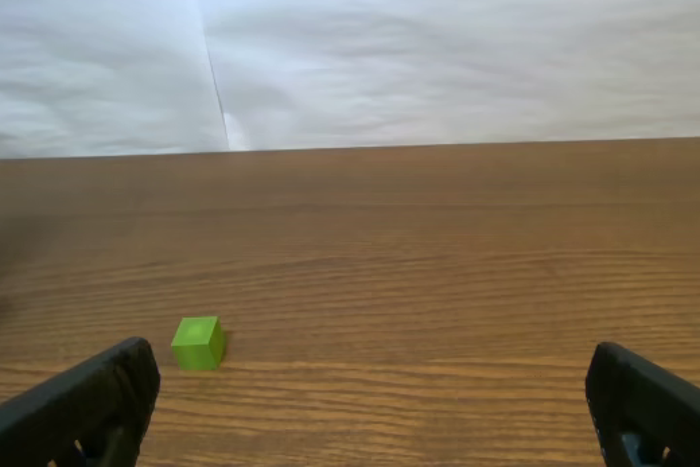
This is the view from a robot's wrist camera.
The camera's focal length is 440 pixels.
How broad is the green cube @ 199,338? 3.5 centimetres
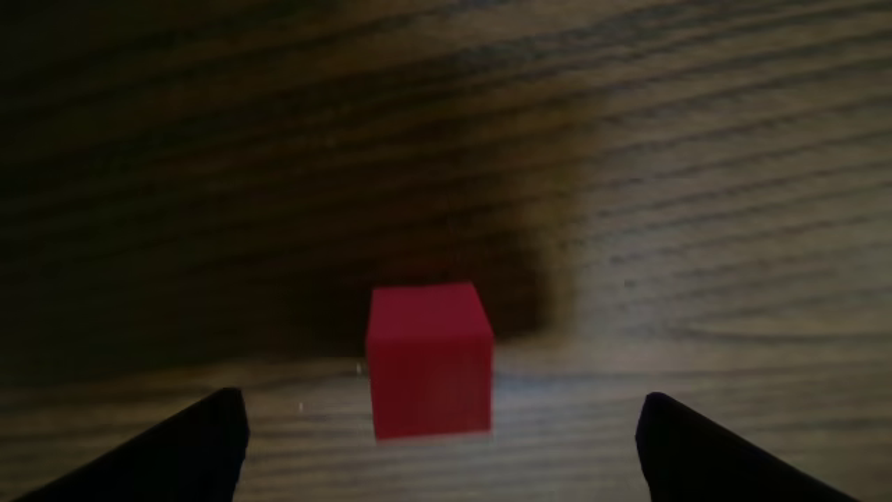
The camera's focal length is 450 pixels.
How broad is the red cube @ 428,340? 2.5 centimetres
